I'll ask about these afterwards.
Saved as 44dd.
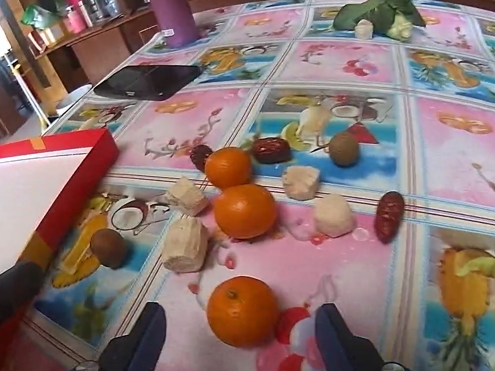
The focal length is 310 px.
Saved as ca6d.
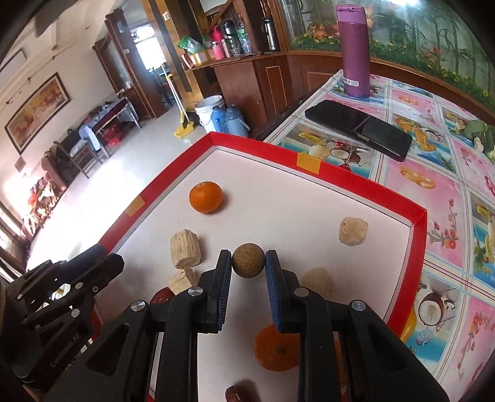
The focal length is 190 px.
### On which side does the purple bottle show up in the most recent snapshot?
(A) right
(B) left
(A)

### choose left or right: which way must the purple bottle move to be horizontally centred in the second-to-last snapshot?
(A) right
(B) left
(A)

